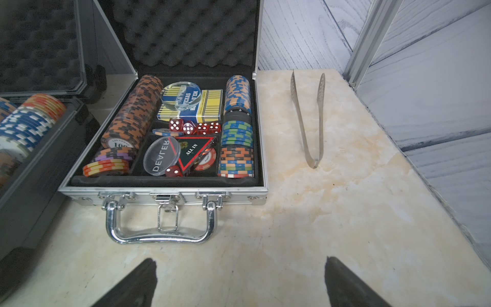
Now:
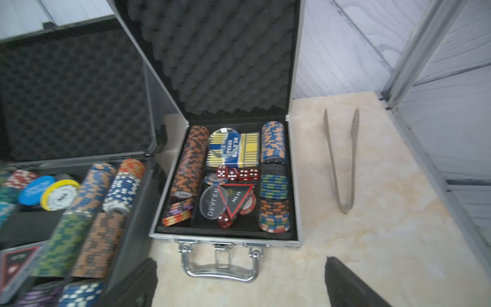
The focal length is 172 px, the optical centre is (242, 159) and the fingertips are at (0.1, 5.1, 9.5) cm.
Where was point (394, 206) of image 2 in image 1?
[361, 161]
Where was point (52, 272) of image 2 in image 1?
out of view
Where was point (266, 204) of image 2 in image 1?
[226, 151]
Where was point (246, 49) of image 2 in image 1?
out of view
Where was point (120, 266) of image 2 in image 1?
out of view
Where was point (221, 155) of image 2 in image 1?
[176, 107]
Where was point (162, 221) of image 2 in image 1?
[82, 171]
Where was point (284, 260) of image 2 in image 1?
[247, 217]
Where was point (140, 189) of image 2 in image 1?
[52, 131]
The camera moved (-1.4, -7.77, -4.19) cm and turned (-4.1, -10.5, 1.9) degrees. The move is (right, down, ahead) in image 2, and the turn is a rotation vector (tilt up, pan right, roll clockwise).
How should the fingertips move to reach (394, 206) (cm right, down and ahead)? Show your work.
Same point in image 1: (361, 161)
Lens distortion: small
Without the rotation = (361, 161) rotated by (4.1, 10.5, -1.9) degrees = (415, 143)
Parallax in y = 143 - 206 = -63 px
Pixels from centre = 143 - 159 = -16 px
Depth = (focal length * move down - pixels from centre * move ahead) / parallax = (172 * (-7.77) - (-16) * (-4.19)) / (-63) = (-1336.44 - 67.04) / (-63) = -1403.48 / (-63) = 22.3 cm
Right of the camera ~ 19.7 cm
Down from the camera ~ 5.8 cm
Offset = (right, down, depth) - fingertips = (19.7, 5.8, 22.3) - (0.1, 5.1, 9.5) = (19.6, 0.7, 12.8) cm
Between the fingers? no
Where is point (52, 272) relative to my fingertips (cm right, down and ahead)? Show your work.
Same point in image 1: out of view, so can't triangulate
Depth by eye ~ 19.7 cm
Right of the camera ~ -21.9 cm
Down from the camera ~ 12.1 cm
Offset = (right, down, depth) - fingertips = (-21.9, 12.1, 19.7) - (0.1, 5.1, 9.5) = (-22.0, 7.0, 10.2) cm
Between the fingers? no
